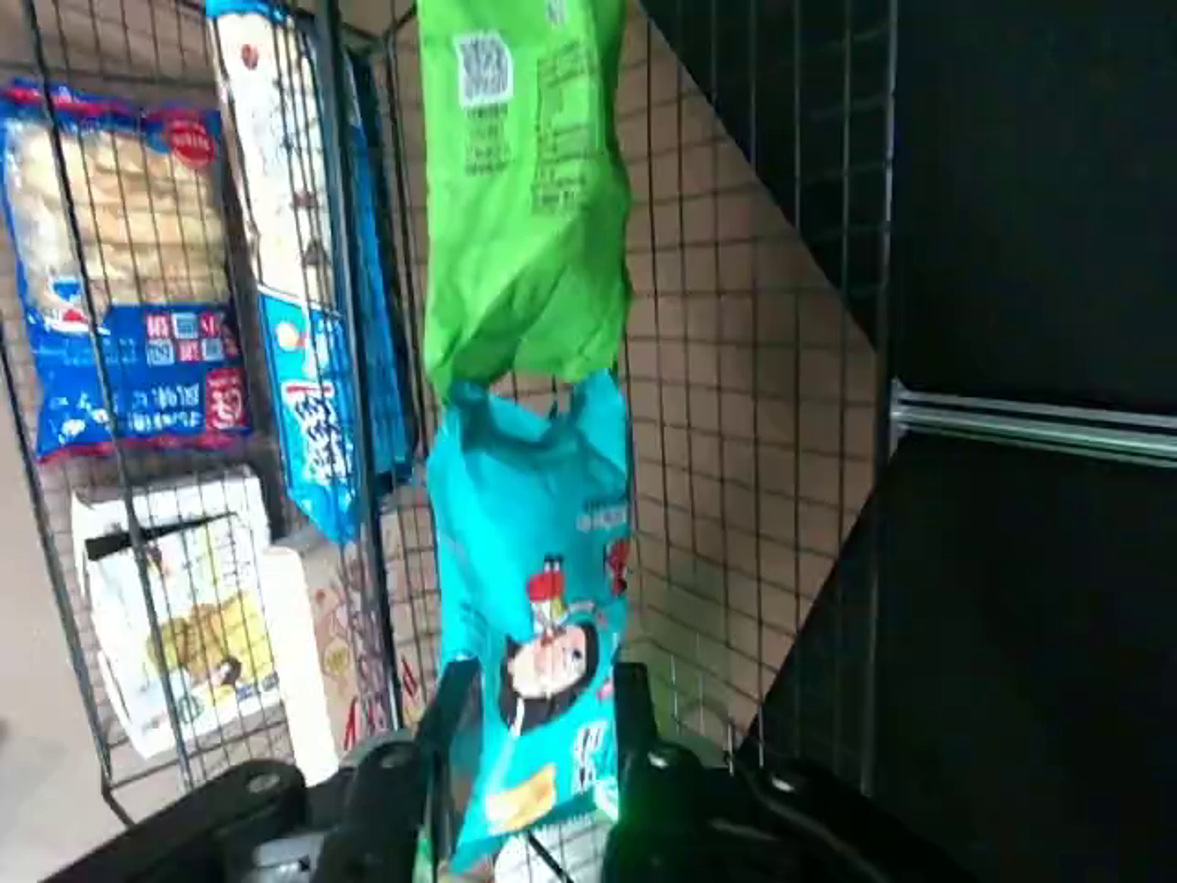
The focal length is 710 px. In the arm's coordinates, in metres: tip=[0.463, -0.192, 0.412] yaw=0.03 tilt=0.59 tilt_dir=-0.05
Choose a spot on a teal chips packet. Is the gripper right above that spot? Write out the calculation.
Teal chips packet: pixel (534, 607)
Spot straight below the gripper: (517, 665)
Gap right in the image ≈ 0.003 m
Gap up in the image ≈ 0.014 m
Image right, in the arm's axes = (cos(yaw), sin(yaw)) = (cos(0.03), sin(0.03)) = (1.000, 0.030)
Image up, in the arm's axes = (-sin(yaw), cos(yaw)) = (-0.030, 1.000)
Move = gap right * image right + gap up * image up = 0.003 * (1.000, 0.030) + 0.014 * (-0.030, 1.000) = (0.003, 0.014) m
New position = tip + move = (0.463, -0.192) + (0.003, 0.014) = (0.466, -0.178) m
Distance to move = sqrt(0.003^2 + 0.014^2) = 0.014 m
Lined up (within 0.02 m)? 0.014 < 0.02, so yes
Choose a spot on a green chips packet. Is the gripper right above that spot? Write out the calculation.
Green chips packet: pixel (526, 184)
Spot straight below the gripper: (517, 665)
Gap right in the image ≈ 0.008 m
Gap up in the image ≈ 0.111 m
Image right, in the arm's axes = (cos(yaw), sin(yaw)) = (cos(0.03), sin(0.03)) = (1.000, 0.030)
Image up, in the arm's axes = (-sin(yaw), cos(yaw)) = (-0.030, 1.000)
Move = gap right * image right + gap up * image up = 0.008 * (1.000, 0.030) + 0.111 * (-0.030, 1.000) = (0.005, 0.111) m
New position = tip + move = (0.463, -0.192) + (0.005, 0.111) = (0.468, -0.081) m
Distance to move = sqrt(0.005^2 + 0.111^2) = 0.111 m
Lined up (within 0.02 m)? 0.111 >= 0.02, so no
